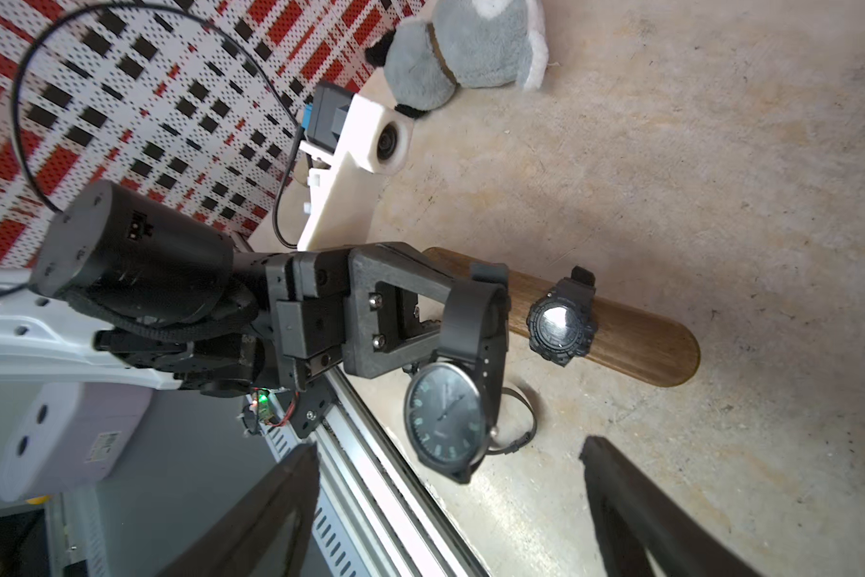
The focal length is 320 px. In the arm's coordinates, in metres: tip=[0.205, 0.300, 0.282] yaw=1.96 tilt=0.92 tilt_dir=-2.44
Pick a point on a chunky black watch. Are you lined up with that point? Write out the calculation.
Chunky black watch: at (561, 325)
Spot straight below the gripper: (483, 458)
Offset right in the image ~ 0.029 m
Offset up in the image ~ 0.082 m
Image right, in the arm's axes = (cos(yaw), sin(yaw)) = (cos(1.96), sin(1.96)) = (-0.379, 0.925)
Image up, in the arm's axes = (-sin(yaw), cos(yaw)) = (-0.925, -0.379)
Move = offset right * image right + offset up * image up = 0.029 * (-0.379, 0.925) + 0.082 * (-0.925, -0.379) = (-0.087, -0.004) m
Goal = tip + move = (0.205, 0.300) + (-0.087, -0.004) = (0.118, 0.296) m
Distance to move = sqrt((-0.087)**2 + (-0.004)**2) = 0.087 m
Lined up (within 0.02 m)? 0.087 >= 0.02, so no
